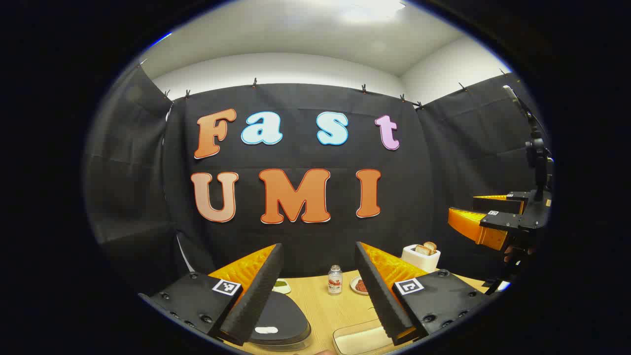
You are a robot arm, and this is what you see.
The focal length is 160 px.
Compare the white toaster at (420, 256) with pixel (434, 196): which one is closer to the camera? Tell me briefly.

The white toaster at (420, 256) sits closer.

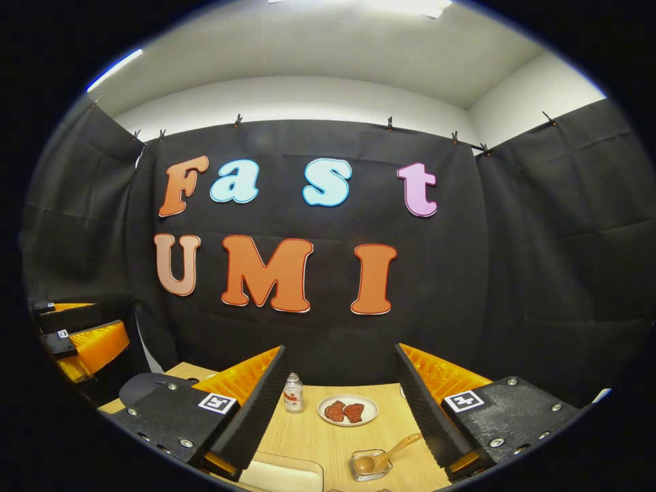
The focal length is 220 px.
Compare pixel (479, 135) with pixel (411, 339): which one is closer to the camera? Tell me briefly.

Pixel (411, 339) sits closer.

